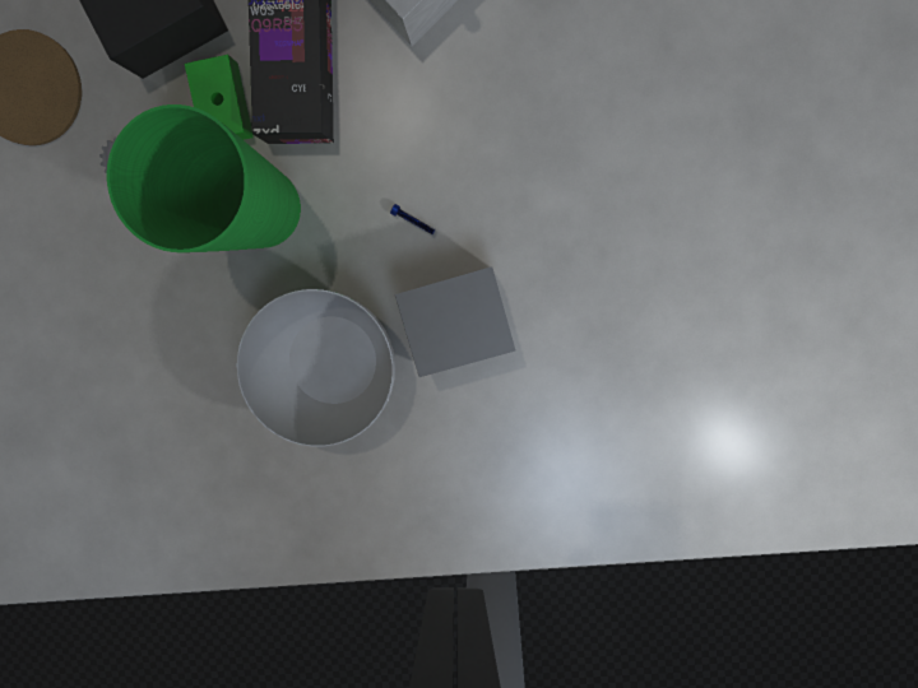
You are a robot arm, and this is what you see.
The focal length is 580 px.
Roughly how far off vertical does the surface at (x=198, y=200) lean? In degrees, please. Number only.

5

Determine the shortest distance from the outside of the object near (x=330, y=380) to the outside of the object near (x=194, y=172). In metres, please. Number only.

0.042

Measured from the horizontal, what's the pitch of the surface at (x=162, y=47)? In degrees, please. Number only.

90

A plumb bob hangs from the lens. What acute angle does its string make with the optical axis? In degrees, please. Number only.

7

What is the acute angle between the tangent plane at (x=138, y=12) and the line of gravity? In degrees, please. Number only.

90

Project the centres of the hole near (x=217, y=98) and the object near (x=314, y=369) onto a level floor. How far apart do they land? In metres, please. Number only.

0.225

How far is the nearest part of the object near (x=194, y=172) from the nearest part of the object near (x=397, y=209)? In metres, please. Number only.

0.075

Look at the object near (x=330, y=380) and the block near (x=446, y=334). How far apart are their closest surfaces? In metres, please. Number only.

0.014

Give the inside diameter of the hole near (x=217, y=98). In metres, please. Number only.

0.010

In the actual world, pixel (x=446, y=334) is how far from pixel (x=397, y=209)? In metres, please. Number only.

0.115

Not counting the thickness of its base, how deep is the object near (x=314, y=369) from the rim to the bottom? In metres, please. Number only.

0.050

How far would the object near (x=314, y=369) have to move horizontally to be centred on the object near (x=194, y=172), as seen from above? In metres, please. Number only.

0.140

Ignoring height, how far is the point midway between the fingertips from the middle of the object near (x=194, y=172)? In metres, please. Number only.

0.227

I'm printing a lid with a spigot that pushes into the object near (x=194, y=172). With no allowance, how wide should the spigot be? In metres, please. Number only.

0.084

